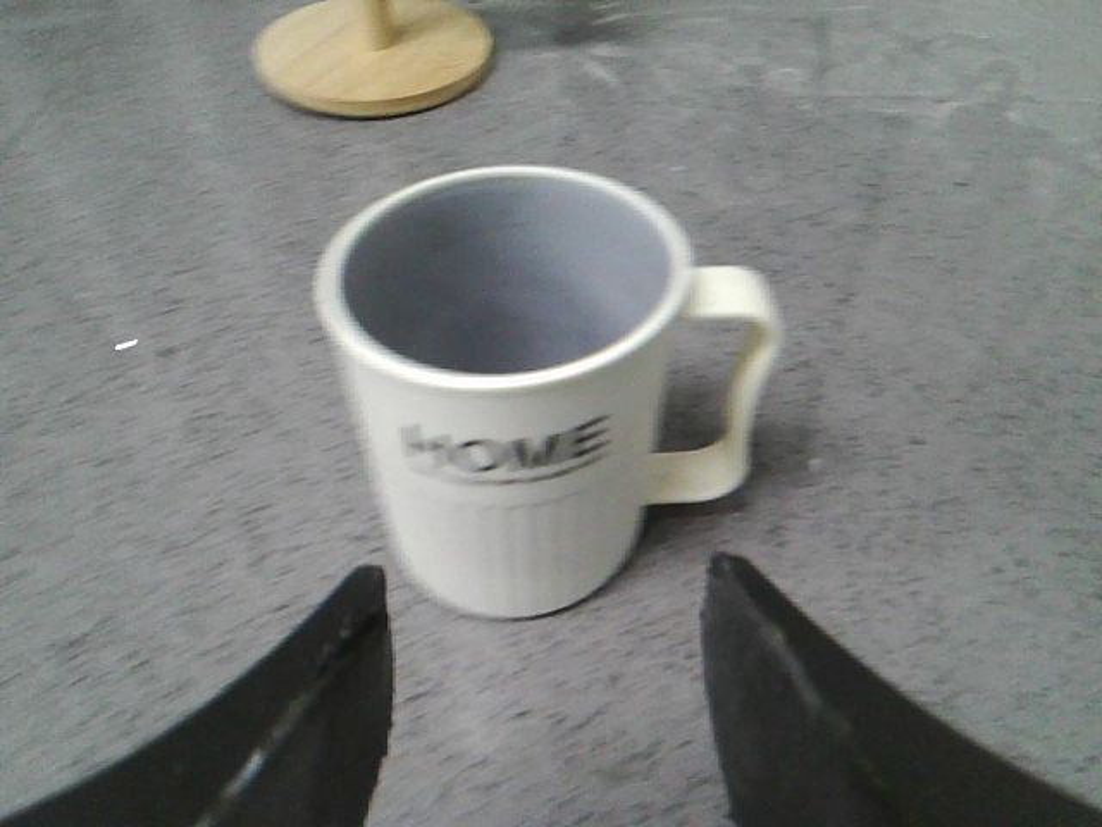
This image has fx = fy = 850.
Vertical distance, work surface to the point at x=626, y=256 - 8.2 cm
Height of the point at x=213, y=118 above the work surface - 0.0 cm
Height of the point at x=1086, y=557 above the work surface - 0.0 cm
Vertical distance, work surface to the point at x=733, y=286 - 8.5 cm
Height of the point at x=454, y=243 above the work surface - 8.0 cm
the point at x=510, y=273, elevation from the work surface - 6.8 cm
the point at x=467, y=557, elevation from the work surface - 3.0 cm
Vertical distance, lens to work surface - 21.3 cm
